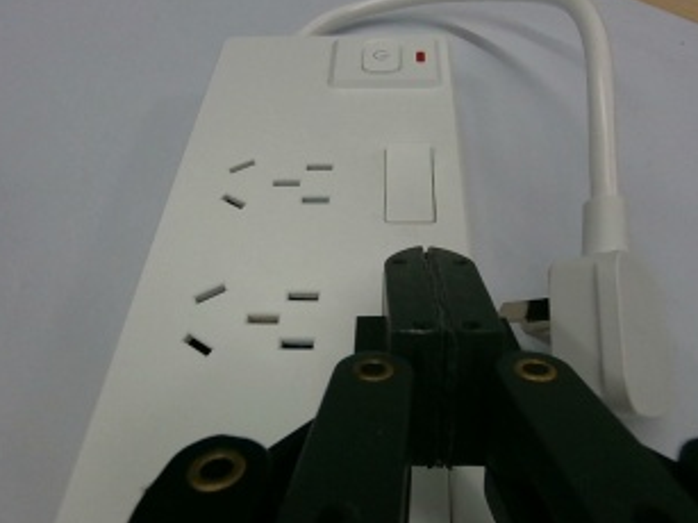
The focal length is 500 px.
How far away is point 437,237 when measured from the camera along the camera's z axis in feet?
0.426

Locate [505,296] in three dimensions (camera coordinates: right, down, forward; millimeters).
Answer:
(47, 11, 146)

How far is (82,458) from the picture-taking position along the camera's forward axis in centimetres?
10.6

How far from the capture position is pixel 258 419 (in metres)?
0.107

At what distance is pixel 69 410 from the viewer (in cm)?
13.8

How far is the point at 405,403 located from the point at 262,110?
128 mm

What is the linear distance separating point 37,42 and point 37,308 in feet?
0.515

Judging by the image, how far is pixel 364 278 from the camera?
0.124m

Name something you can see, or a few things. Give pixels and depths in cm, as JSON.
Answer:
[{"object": "white plug", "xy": [612, 328], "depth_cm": 9.9}]

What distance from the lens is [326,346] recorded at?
0.115 metres

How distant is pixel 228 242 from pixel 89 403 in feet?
0.191

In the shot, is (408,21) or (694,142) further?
(408,21)

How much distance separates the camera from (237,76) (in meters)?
0.177

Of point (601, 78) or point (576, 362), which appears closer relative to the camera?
point (576, 362)

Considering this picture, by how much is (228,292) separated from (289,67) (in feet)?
0.306

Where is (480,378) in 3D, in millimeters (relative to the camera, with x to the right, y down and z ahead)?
(20, 18, 74)

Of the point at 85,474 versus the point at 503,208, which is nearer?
the point at 85,474

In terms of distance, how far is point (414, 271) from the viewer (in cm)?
9.2
